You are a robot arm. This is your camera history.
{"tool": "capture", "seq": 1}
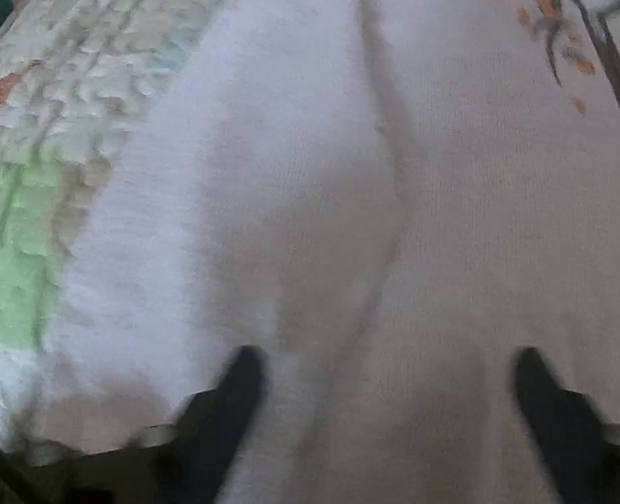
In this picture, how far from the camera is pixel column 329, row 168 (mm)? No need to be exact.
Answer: It's roughly 165 mm from the lens.
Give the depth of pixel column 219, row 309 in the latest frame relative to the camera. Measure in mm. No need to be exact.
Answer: Roughly 146 mm from the viewpoint.
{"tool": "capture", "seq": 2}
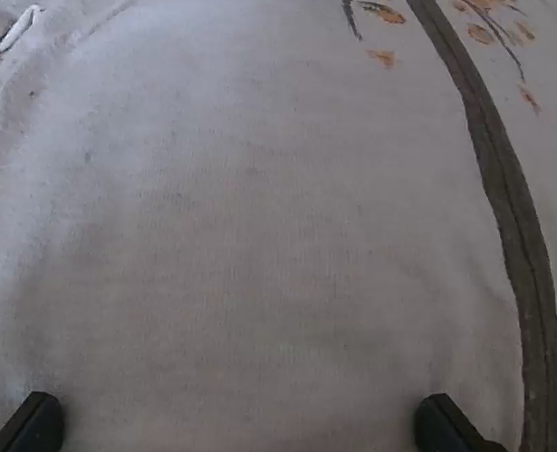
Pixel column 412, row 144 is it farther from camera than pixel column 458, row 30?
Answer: No
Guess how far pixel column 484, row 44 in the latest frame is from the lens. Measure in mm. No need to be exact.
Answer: I'd estimate 197 mm.
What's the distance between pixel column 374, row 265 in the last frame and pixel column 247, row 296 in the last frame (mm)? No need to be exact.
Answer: I get 38 mm.
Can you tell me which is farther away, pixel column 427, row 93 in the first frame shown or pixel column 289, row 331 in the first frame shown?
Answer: It's pixel column 427, row 93 in the first frame shown.
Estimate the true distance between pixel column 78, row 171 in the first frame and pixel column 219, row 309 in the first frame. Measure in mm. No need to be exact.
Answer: Somewhere around 104 mm.
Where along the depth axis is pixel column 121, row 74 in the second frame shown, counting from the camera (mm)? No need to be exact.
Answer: I'd say 151 mm.
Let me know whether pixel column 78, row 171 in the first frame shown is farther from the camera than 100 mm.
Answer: Yes
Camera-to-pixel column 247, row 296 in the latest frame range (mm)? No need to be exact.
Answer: It's roughly 109 mm from the lens.
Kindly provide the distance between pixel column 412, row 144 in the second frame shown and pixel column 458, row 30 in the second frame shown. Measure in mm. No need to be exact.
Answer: roughly 110 mm
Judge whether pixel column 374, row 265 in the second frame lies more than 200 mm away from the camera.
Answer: No
